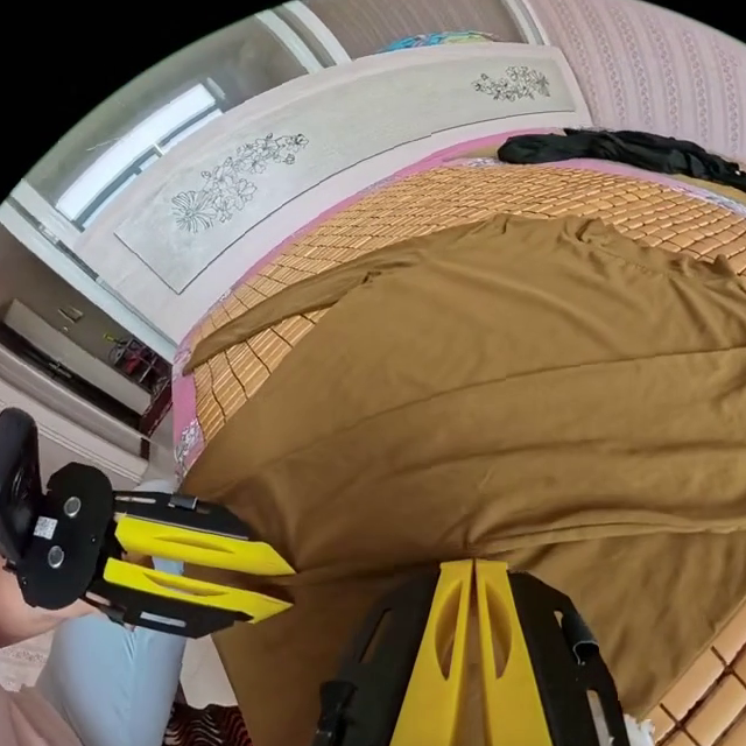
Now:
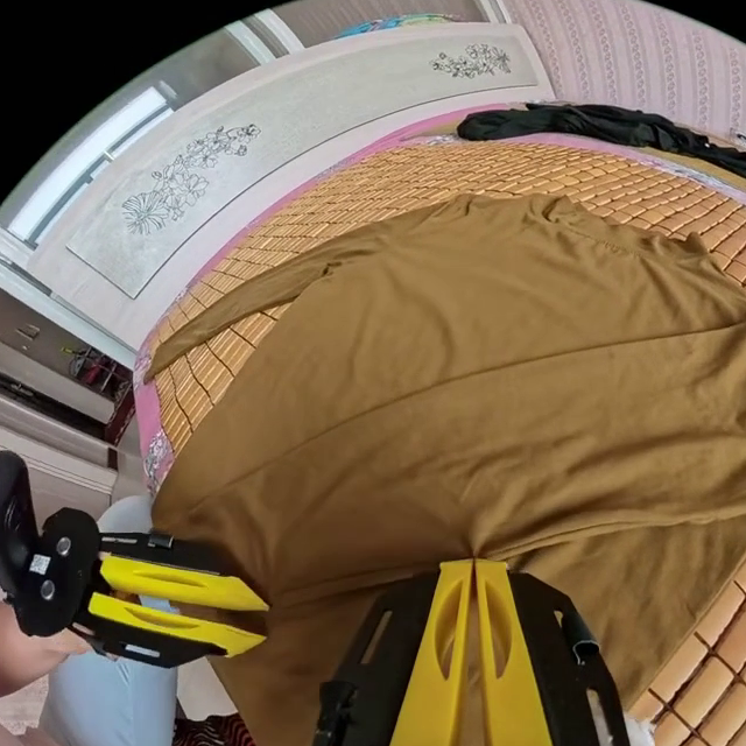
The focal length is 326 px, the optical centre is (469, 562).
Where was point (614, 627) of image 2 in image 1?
[629, 635]
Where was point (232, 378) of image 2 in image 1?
[268, 374]
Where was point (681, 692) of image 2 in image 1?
[694, 711]
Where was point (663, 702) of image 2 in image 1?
[675, 719]
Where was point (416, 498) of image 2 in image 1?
[436, 491]
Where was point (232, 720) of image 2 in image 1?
[231, 712]
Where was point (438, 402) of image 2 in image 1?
[465, 403]
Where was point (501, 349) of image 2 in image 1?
[530, 357]
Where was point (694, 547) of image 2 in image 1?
[714, 557]
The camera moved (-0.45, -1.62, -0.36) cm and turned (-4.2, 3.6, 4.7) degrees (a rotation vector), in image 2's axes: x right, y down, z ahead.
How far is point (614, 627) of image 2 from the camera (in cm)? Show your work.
In image 1: (629, 635)
Lens distortion: too large to triangulate
Estimated depth ≈ 16.2 cm
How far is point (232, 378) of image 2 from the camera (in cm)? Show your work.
In image 1: (268, 374)
Lens distortion: too large to triangulate
Estimated depth ≈ 27.8 cm
